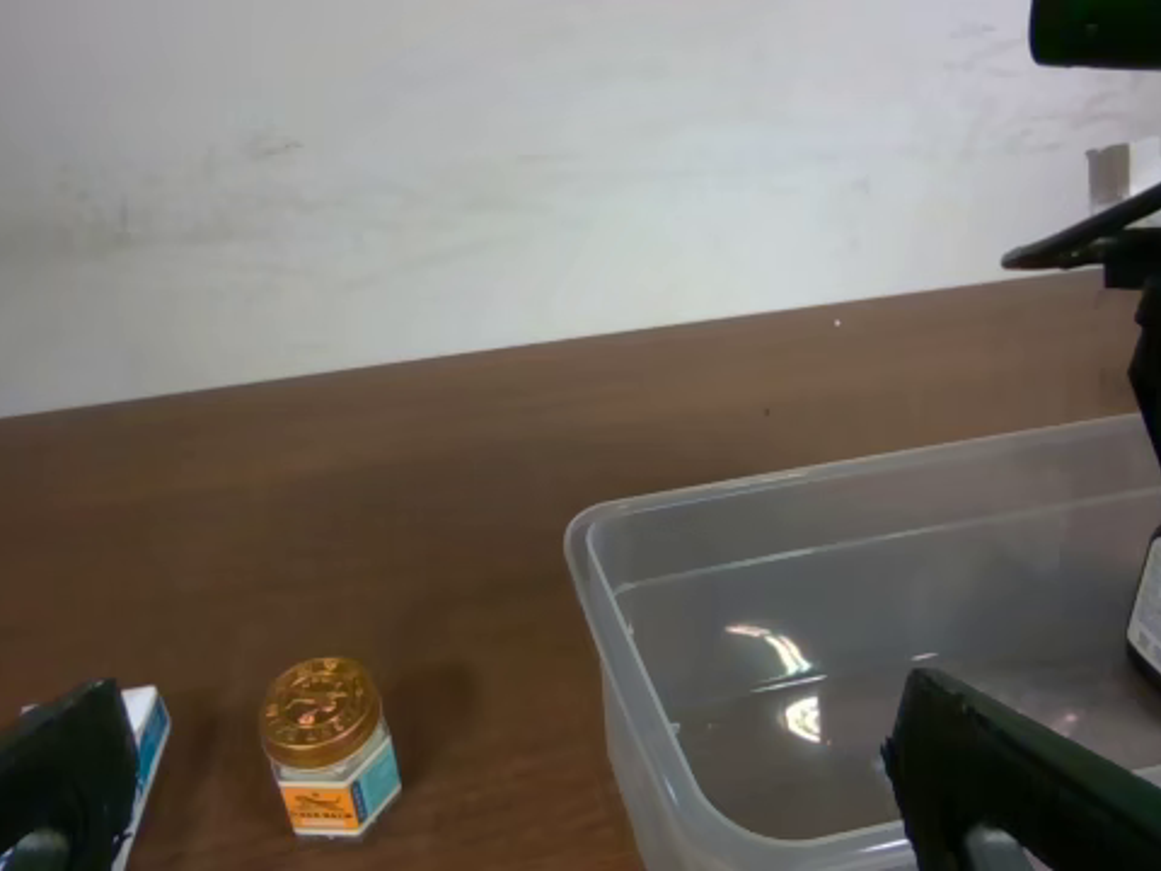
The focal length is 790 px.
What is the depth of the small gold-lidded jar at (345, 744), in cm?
24.6
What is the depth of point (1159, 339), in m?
0.237
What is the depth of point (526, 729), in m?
0.304
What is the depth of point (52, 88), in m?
0.497
